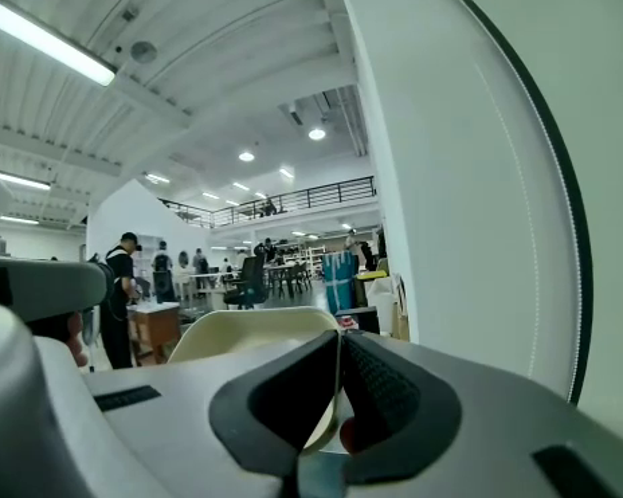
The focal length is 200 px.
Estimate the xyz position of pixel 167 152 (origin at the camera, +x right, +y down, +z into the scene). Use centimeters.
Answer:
(-199.3, -123.1, 231.1)

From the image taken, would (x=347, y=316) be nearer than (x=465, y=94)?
No

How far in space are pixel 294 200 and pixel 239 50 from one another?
160.35 inches

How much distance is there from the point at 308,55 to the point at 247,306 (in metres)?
3.19

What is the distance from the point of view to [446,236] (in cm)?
19.5

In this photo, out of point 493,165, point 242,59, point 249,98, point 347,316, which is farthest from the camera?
point 249,98

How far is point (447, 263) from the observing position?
0.637 feet

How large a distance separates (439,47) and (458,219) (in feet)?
0.93

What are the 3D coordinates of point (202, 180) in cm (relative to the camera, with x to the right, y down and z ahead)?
(-300.1, -177.0, 505.6)

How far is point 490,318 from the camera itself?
0.574ft

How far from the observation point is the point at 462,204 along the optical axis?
0.614ft

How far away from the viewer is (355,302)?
3003mm

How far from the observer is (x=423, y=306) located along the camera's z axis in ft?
0.67

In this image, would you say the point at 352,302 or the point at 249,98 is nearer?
the point at 249,98

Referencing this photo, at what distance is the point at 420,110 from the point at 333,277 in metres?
2.84

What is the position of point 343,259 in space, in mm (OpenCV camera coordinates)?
(462, 164, 2962)

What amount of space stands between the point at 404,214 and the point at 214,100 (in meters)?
2.59

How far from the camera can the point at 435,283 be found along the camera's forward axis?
19.9cm

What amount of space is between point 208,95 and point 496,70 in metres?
2.55

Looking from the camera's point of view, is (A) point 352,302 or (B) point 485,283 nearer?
(B) point 485,283

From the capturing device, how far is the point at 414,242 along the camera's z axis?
0.21 meters

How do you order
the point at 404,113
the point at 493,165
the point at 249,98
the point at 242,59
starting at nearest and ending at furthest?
the point at 493,165
the point at 404,113
the point at 242,59
the point at 249,98

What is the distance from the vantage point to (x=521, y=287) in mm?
161
